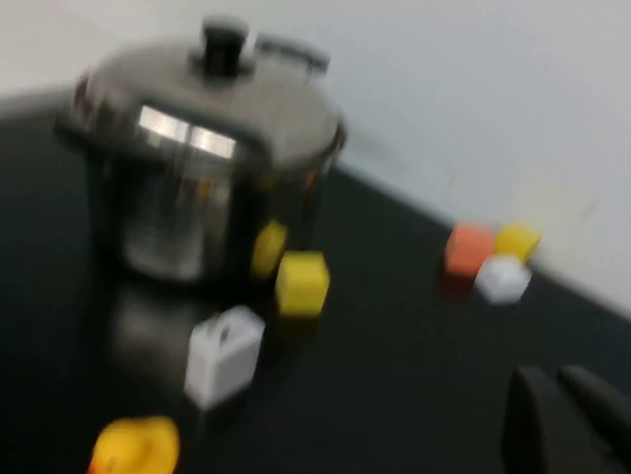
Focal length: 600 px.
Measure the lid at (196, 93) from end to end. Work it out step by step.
True size ~ 20.8 cm
Edges: (75, 91), (324, 97)
Apparent size = sqrt((324 - 75)**2 + (97 - 91)**2) = 249 px
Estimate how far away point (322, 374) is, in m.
0.464
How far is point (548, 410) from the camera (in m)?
0.096
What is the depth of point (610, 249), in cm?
61.9
